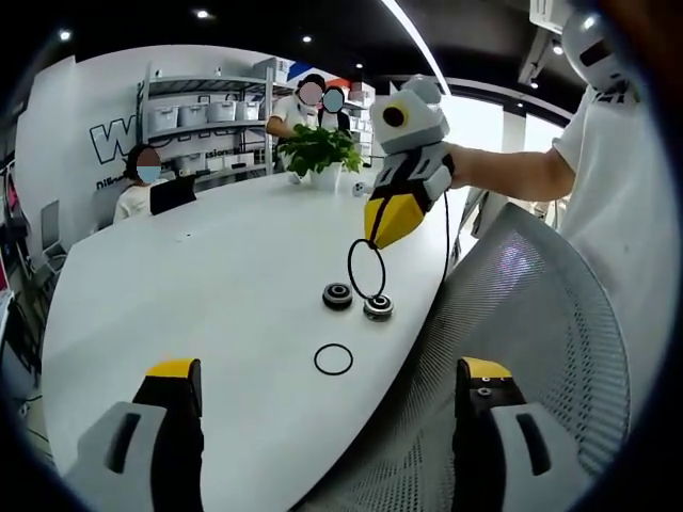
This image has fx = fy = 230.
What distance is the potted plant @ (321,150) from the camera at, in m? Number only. 0.871
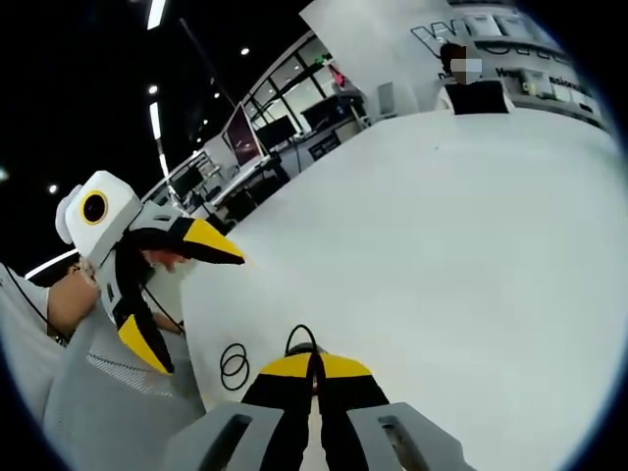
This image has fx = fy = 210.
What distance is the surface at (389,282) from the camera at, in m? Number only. 0.185
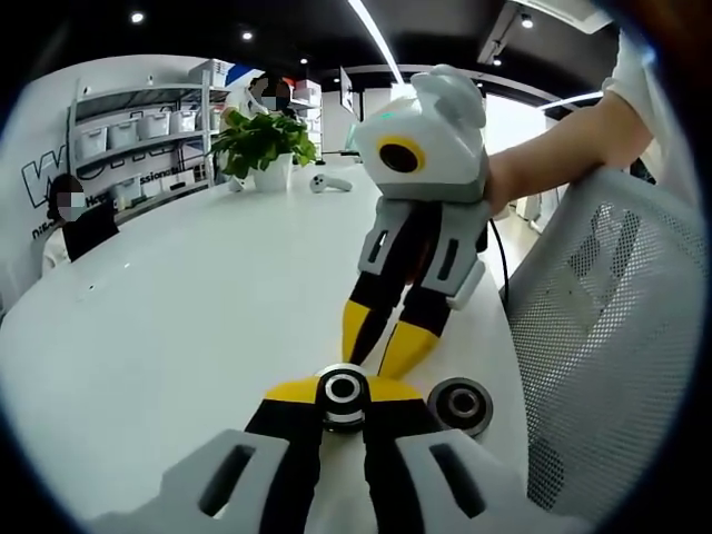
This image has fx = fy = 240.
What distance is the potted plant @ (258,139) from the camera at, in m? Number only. 0.618
